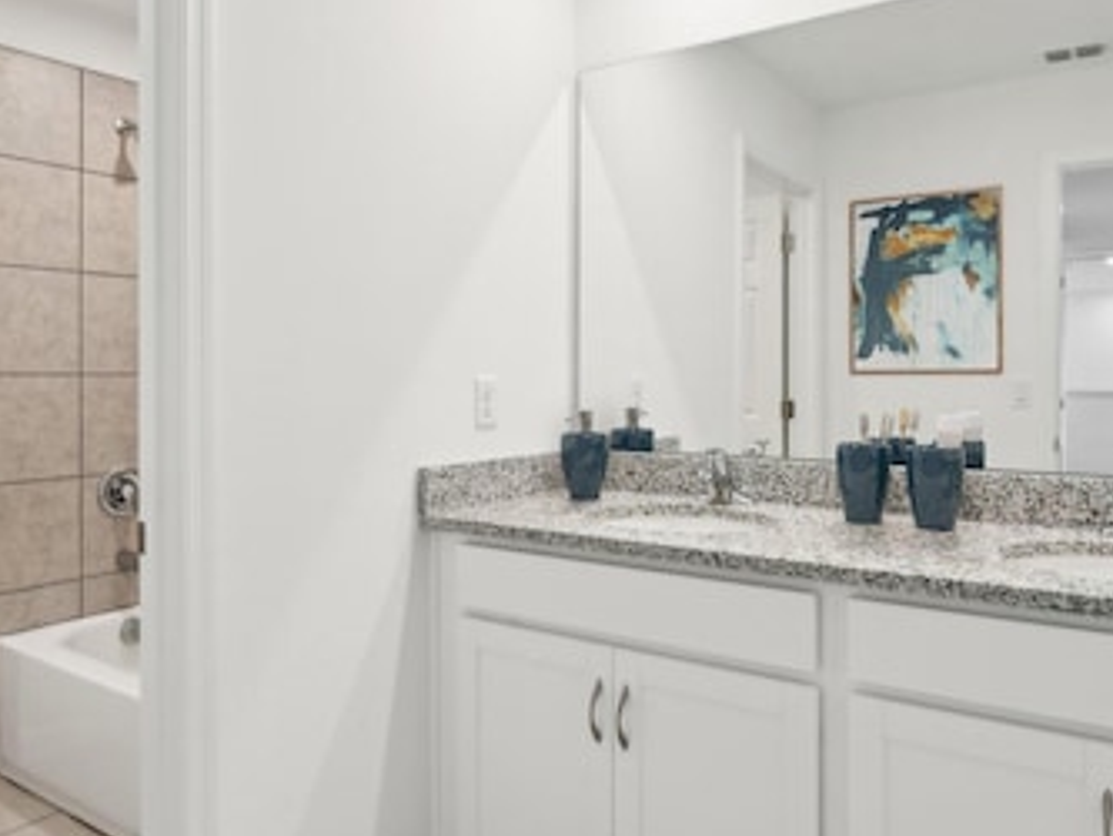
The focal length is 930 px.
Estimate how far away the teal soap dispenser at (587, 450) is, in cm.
221.5
